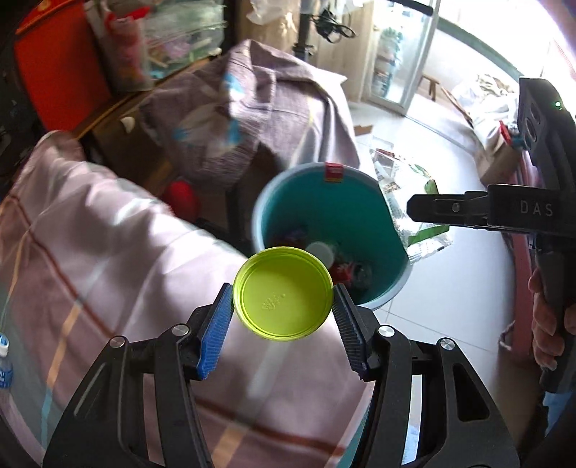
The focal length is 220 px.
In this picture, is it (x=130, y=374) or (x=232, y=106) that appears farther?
(x=232, y=106)

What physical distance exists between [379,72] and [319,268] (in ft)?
5.835

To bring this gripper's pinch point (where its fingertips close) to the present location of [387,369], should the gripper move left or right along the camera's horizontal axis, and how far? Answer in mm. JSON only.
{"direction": "right", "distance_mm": 34}

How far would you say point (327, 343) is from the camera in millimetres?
151

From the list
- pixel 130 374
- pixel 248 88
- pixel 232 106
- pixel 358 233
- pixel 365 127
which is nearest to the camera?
pixel 130 374

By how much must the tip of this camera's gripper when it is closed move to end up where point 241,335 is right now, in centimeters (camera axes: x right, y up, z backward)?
(-2.9, -4.0, -1.8)

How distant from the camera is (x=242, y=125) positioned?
0.305 m

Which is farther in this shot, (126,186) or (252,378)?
(126,186)

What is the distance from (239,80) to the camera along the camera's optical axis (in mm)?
307

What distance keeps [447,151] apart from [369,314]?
1655mm

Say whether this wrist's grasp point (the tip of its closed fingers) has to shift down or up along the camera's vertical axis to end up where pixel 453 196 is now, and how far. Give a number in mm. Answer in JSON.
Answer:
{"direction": "up", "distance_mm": 57}

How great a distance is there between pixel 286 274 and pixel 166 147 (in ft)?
1.179

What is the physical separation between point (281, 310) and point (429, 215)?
0.361ft

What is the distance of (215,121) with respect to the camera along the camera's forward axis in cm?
30.3

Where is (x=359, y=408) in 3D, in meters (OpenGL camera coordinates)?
(0.060, -0.134, -0.122)

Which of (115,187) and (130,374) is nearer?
(130,374)

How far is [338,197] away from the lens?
1.260ft

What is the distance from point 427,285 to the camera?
2.238 feet

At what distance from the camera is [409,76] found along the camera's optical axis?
106.1 cm

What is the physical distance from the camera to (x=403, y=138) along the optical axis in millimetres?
1148

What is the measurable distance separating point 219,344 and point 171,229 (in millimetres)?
137

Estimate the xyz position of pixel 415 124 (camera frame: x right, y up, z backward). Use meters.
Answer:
(1.001, 0.817, -1.276)

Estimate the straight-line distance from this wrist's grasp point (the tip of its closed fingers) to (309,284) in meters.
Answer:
0.018

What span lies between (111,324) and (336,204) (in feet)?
1.270

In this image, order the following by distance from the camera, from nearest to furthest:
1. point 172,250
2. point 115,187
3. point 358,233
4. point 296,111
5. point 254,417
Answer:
point 254,417 → point 172,250 → point 115,187 → point 296,111 → point 358,233

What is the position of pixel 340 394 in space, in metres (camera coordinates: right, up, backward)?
(0.045, -0.122, -0.132)

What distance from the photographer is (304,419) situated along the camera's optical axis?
12.2 centimetres
